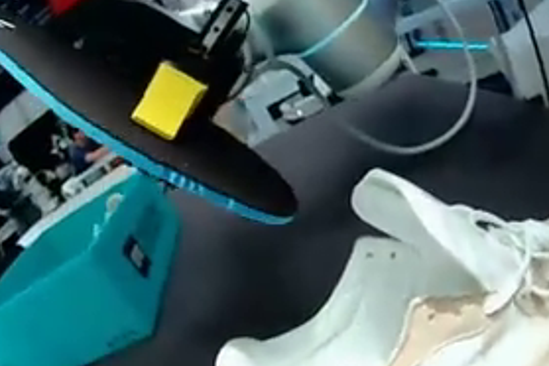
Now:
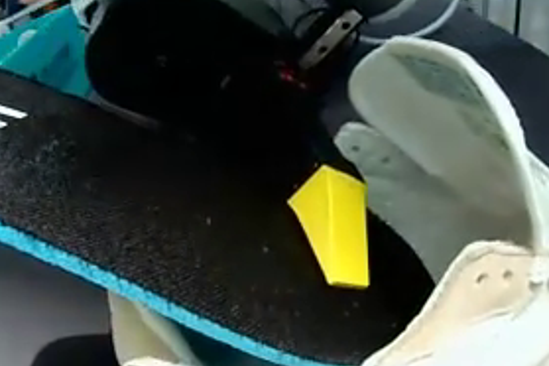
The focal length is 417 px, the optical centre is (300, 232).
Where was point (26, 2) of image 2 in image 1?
[92, 160]
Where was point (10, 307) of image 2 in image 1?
out of view
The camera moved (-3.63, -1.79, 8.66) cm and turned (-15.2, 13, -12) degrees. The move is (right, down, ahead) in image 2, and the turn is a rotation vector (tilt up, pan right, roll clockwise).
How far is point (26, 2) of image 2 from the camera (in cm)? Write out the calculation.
Match in image 1: (92, 160)
Lens distortion: too large to triangulate
Depth: about 255.7 cm
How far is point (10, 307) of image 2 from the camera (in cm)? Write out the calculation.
Match in image 1: out of view, so can't triangulate
Depth: about 27.4 cm
